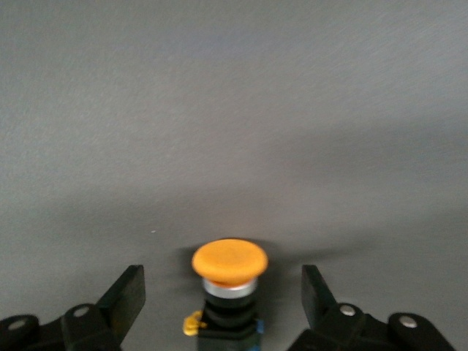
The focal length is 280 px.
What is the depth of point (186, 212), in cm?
17.0
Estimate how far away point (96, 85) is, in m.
0.161
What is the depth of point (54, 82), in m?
0.162
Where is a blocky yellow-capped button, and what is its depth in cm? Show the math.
Location: (229, 262)
Opposite edges: (192, 262), (267, 262)
Size in the image = 267 − 192 = 75 px
Real size ≈ 4.0 cm
Depth = focal length × real size / size in the image = 280 × 4.0 / 75 = 14.9 cm
